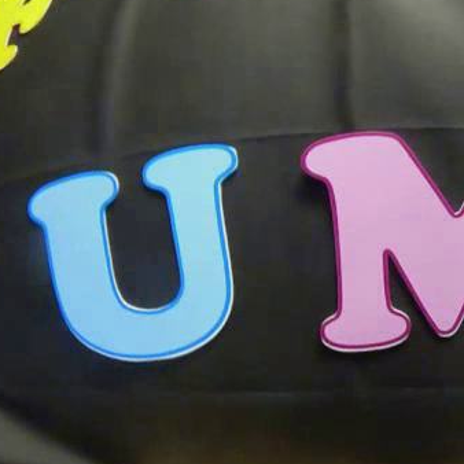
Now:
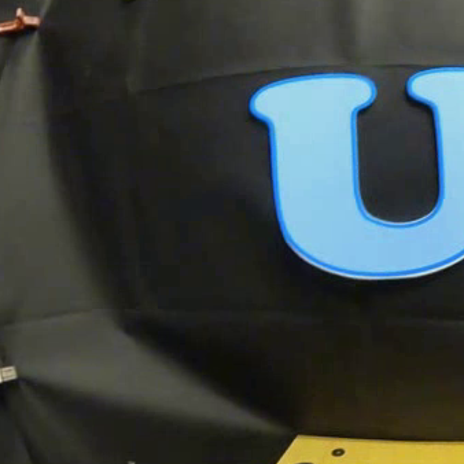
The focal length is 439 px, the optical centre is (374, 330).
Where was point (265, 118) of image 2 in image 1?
[40, 221]
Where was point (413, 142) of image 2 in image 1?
[155, 229]
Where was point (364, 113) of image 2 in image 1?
[111, 208]
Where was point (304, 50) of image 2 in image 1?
[65, 149]
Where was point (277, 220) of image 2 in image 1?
[62, 313]
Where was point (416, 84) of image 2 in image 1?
[150, 172]
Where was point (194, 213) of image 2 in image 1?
[11, 306]
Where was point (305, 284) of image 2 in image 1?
[96, 365]
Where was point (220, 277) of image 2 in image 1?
[39, 360]
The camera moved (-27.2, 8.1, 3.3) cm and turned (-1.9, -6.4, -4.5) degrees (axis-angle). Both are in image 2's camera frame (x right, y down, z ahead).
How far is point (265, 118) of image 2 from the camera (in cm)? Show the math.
In image 1: (40, 221)
Lens distortion: too large to triangulate
Depth ≈ 50.9 cm
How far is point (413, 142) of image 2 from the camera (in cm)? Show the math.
In image 1: (155, 229)
Lens distortion: too large to triangulate
Depth ≈ 51.4 cm
